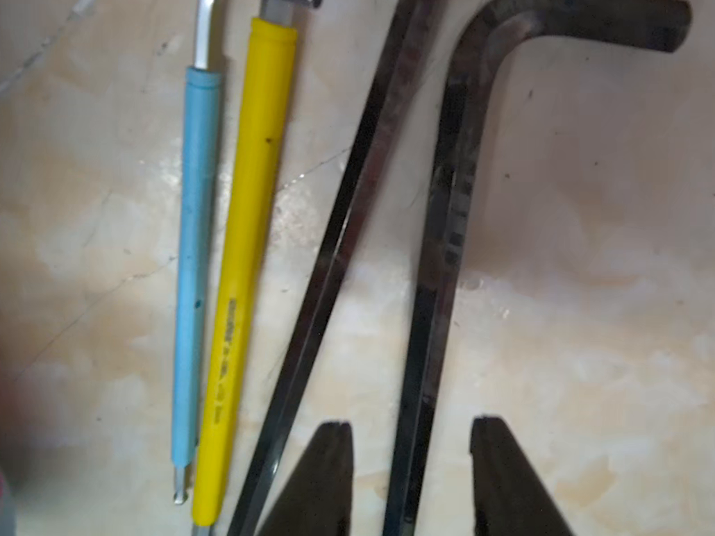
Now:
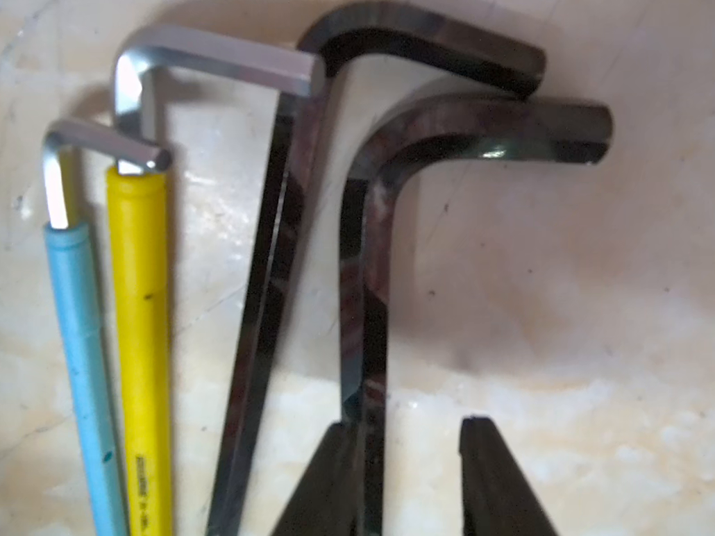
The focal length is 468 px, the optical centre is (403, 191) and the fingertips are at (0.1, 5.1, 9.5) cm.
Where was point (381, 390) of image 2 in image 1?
[456, 259]
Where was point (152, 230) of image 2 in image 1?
[281, 78]
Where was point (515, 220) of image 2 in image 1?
[588, 112]
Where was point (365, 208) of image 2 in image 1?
[472, 70]
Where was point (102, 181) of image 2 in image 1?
[244, 30]
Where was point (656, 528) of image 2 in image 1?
[679, 442]
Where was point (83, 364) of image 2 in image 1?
[196, 204]
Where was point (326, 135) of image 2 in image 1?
[438, 13]
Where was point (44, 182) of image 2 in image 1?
[198, 21]
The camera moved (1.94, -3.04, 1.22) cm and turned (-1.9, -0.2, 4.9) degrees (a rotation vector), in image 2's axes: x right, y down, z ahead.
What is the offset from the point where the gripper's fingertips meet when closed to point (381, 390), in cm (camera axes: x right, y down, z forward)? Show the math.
Same point in image 1: (456, 259)
Lens distortion: small
Corrected for the turn = (456, 259) rotated by (1.9, 0.2, -4.9) degrees = (462, 238)
Parallax in y = 238 - 390 = -152 px
Pixels from centre = 238 - 191 = 47 px
Depth = (focal length · move down - pixels from centre · move ahead) / parallax = (468 · (-3.04) - 47 · 1.22) / (-152) = (-1422.72 - 57.34) / (-152) = -1480.06 / (-152) = 9.7 cm
Right of the camera ≈ -0.5 cm
Down from the camera ≈ 3.9 cm
Offset = (right, down, depth) - fingertips = (-0.5, 3.9, 9.7) - (0.1, 5.1, 9.5) = (-0.6, -1.2, 0.2) cm
Would closing now pinch that exact spot? maybe
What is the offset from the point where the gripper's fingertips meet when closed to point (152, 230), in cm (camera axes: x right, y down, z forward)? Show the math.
Same point in image 1: (281, 78)
Lens distortion: small
Corrected for the turn = (281, 78) rotated by (1.9, 0.2, -4.9) degrees = (272, 72)
Parallax in y = 72 - 230 = -158 px
Pixels from centre = 72 - 191 = -119 px
Depth = (focal length · move down - pixels from centre · move ahead) / parallax = (468 · (-3.04) - (-119) · 1.22) / (-158) = (-1422.72 - (-145.18)) / (-158) = -1277.54 / (-158) = 8.1 cm
Right of the camera = (x - centre x) · depth / focal length = (152 - 403) · 8.1 / 468 = -4.3 cm
Down from the camera = (y - centre y) · depth / focal length = (230 - 191) · 8.1 / 468 = 0.7 cm
Offset = (right, down, depth) - fingertips = (-4.3, 0.7, 8.1) - (0.1, 5.1, 9.5) = (-4.4, -4.4, -1.4) cm
Would closing now pinch that exact spot? no
